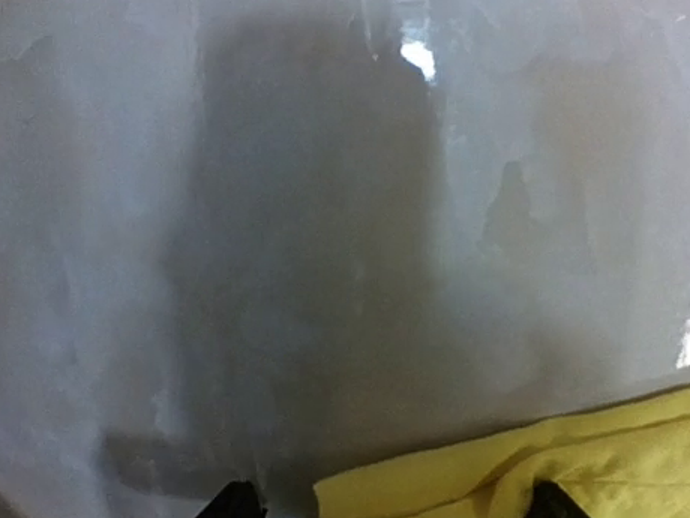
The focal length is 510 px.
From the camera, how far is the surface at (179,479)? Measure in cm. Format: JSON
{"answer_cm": 10.1}
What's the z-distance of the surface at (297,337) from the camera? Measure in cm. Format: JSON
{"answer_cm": 9.0}
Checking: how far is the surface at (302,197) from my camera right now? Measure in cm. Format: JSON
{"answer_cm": 8.3}
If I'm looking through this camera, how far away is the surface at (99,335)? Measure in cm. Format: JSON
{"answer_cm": 9.2}
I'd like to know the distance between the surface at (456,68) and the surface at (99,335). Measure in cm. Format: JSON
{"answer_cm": 8.1}
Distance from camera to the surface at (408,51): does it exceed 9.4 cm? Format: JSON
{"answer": false}
